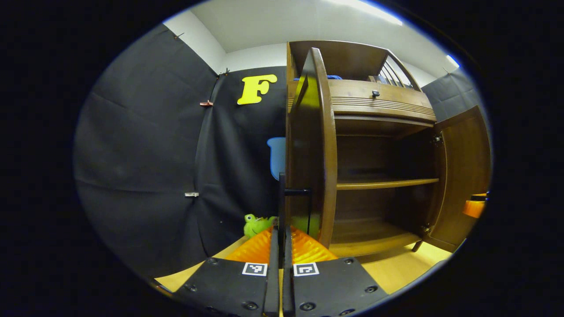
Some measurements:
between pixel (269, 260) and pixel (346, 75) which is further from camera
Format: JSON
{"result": "pixel (346, 75)"}

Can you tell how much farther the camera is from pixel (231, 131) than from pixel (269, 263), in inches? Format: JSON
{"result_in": 34}

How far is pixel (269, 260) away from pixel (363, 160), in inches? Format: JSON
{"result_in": 29}

